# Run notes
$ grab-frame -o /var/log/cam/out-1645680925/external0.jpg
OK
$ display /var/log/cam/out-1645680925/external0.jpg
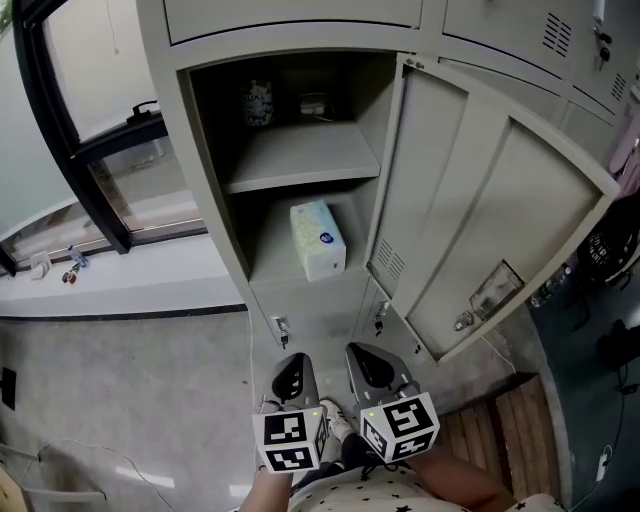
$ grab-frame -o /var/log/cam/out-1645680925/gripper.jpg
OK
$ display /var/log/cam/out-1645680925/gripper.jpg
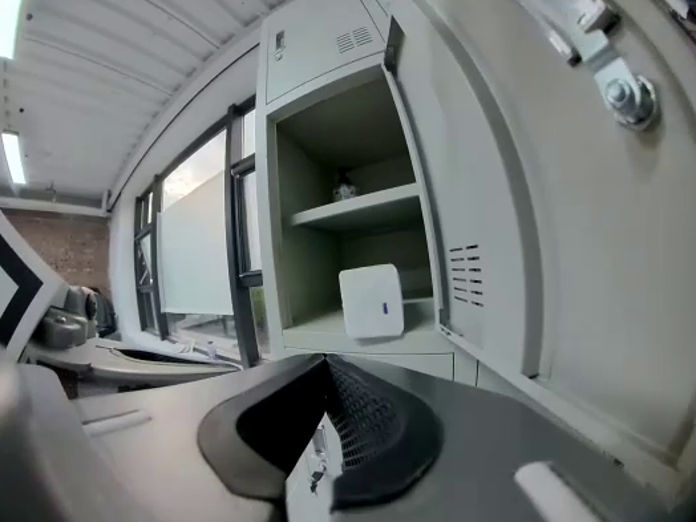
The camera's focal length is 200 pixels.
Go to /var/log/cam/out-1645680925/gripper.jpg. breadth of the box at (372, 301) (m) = 0.076
